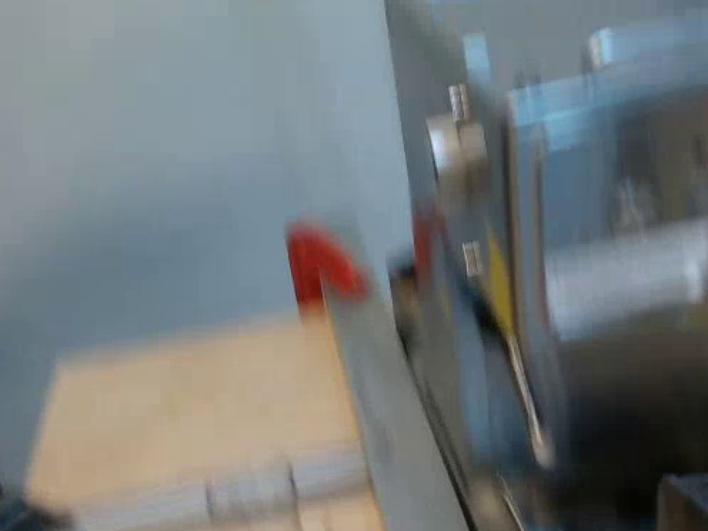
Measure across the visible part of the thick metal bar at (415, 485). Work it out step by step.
True span ≈ 4.9 cm
Edges: (377, 498), (447, 475)
Span in the image = sqrt((447 - 377)^2 + (498 - 475)^2) = 74 px
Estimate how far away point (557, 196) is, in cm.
33.2
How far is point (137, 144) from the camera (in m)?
1.249
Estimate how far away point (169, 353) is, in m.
0.850
